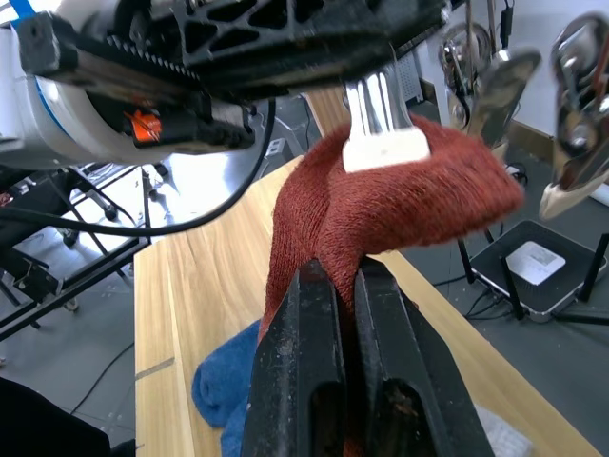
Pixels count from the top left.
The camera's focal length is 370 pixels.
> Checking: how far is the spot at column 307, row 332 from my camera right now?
65 mm
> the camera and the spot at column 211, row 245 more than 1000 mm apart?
No
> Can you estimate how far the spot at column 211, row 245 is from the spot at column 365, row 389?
479 mm
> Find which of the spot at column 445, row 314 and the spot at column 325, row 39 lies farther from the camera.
The spot at column 445, row 314
